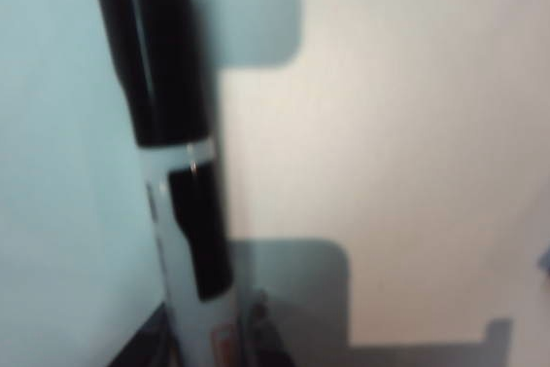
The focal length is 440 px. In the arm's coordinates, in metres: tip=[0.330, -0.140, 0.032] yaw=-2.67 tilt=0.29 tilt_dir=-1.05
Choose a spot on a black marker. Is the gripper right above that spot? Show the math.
Black marker: at (172, 156)
Spot straight below the gripper: (210, 323)
Offset right in the picture ~ -0.008 m
Offset up in the picture ~ 0.038 m
Picture right, in the arm's axes = (cos(yaw), sin(yaw)) = (cos(-2.67), sin(-2.67)) = (-0.891, -0.454)
Picture up, in the arm's axes = (-sin(yaw), cos(yaw)) = (0.454, -0.891)
Move = offset right * picture right + offset up * picture up = -0.008 * (-0.891, -0.454) + 0.038 * (0.454, -0.891) = (0.024, -0.030) m
New position = tip + move = (0.330, -0.140) + (0.024, -0.030) = (0.354, -0.170) m
Distance to move = sqrt(0.024**2 + (-0.030)**2) = 0.038 m
Lined up (within 0.02 m)? 0.038 >= 0.02, so no
